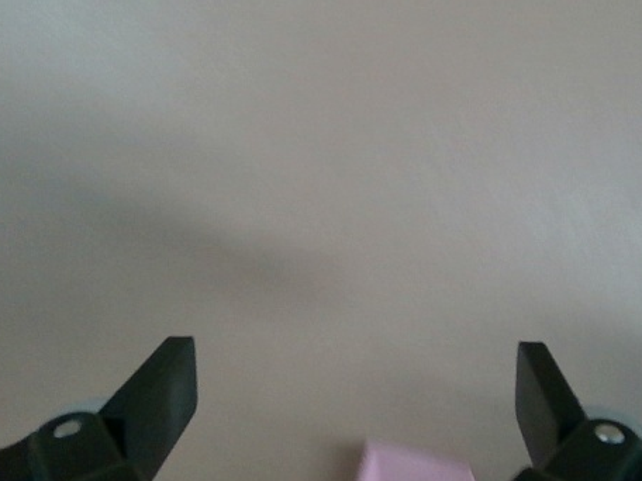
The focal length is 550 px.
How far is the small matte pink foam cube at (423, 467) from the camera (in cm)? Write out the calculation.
Physical span ~ 6.8 cm
Edges: (359, 467), (468, 467)
Apparent span = 468 - 359 = 109 px
Distance = focal length * physical span / apparent span = 550 * 6.8 / 109 = 34.3 cm
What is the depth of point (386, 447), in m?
0.333
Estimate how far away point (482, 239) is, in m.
0.341
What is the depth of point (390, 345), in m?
0.335
